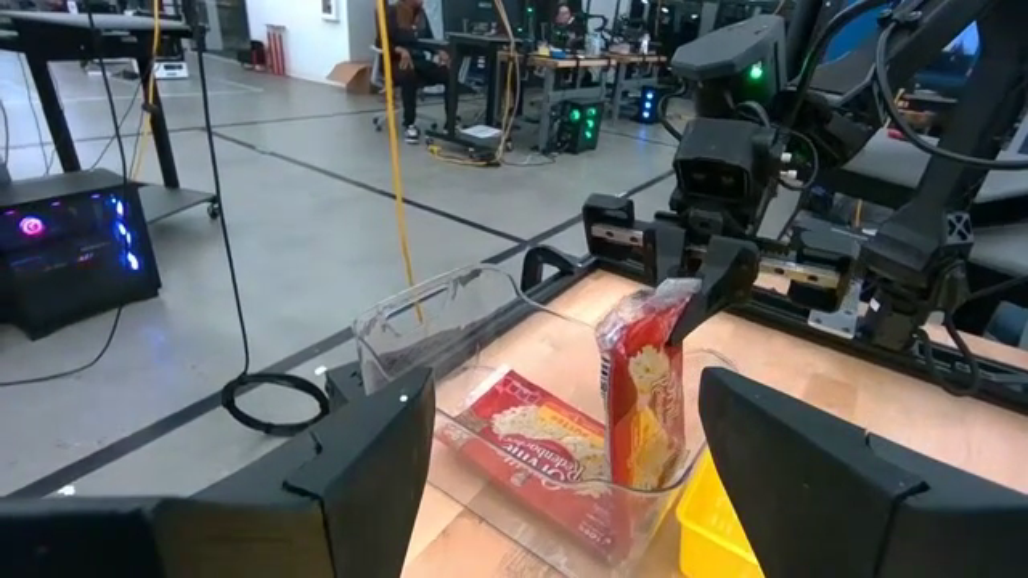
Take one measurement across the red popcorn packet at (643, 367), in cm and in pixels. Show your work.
True span ≈ 12.5 cm
Edges: (634, 487), (649, 290)
Apparent span = √((649 - 634)² + (487 - 290)²) = 198 px
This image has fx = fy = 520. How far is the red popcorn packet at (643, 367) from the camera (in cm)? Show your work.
Depth = focal length · true span / apparent span = 520 · 12.5 / 198 = 32.8 cm
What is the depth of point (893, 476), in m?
0.062
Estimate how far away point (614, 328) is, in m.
0.283
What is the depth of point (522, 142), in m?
5.160
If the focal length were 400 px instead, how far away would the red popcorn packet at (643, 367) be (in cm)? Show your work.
Depth = focal length · true span / apparent span = 400 · 12.5 / 198 = 25.3 cm
